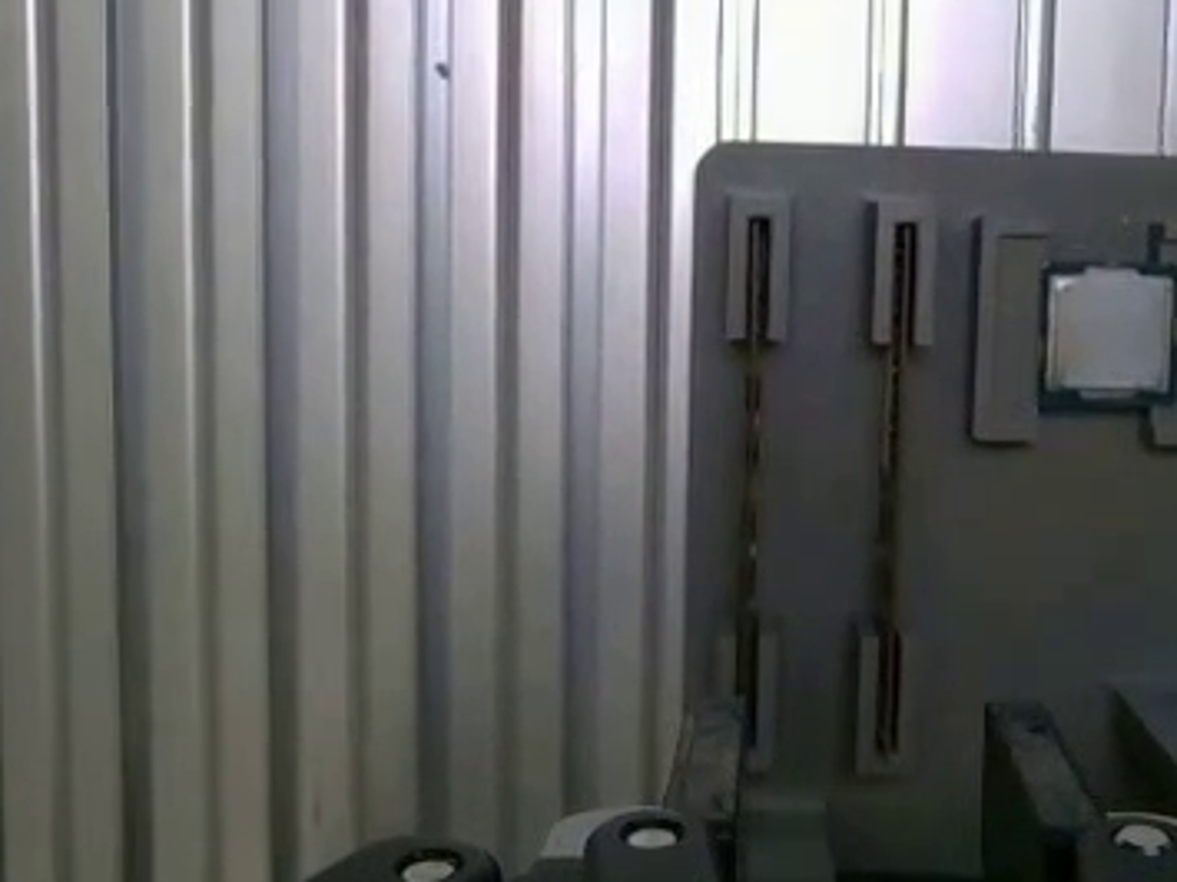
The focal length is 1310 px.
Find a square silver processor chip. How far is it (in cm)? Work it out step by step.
Pixel: (1105, 333)
Edges: (1106, 403), (1111, 271)
Size in pixels = sqrt((1111 - 1106)^2 + (403 - 271)^2) = 132 px
Physical size ≈ 3.4 cm
Distance from the camera = focal length * physical size / size in pixels = 1310 * 3.4 / 132 = 33.7 cm
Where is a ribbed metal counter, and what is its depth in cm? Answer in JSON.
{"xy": [210, 353], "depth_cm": 34.4}
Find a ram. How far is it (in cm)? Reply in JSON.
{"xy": [893, 485], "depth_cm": 34.3}
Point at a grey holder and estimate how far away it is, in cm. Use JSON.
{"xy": [1039, 621], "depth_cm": 35.1}
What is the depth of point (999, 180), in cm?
34.0
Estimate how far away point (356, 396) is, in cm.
34.7
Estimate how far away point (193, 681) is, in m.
0.351
